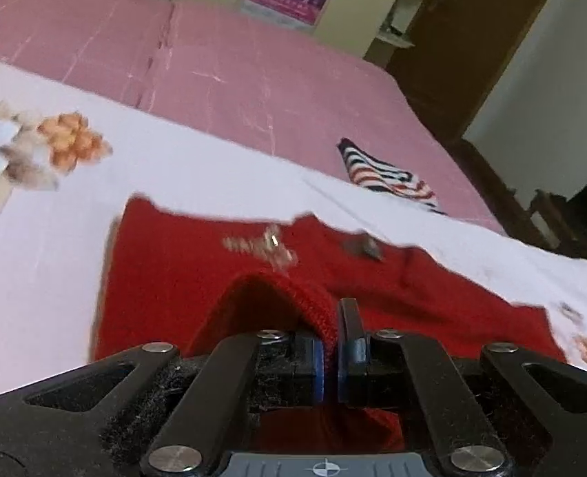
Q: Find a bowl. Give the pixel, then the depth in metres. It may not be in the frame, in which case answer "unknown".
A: unknown
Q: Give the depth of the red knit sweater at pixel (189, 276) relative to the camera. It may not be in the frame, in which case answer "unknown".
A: The camera's distance to the red knit sweater at pixel (189, 276) comes out to 0.35 m.
